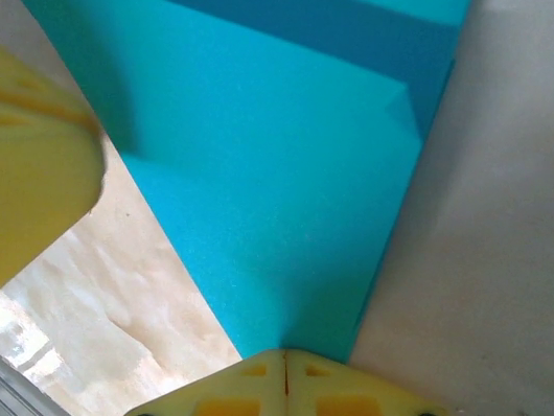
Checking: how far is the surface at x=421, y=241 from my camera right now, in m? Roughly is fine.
Depth: 0.07 meters.
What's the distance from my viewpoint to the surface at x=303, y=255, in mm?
Close to 76 millimeters.
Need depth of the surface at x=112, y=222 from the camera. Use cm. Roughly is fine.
It's 11 centimeters away.
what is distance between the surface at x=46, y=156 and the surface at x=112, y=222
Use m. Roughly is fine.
I'd say 0.05 meters.
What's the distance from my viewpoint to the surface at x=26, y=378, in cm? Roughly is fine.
Around 20 centimeters.
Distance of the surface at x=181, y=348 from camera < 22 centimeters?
yes
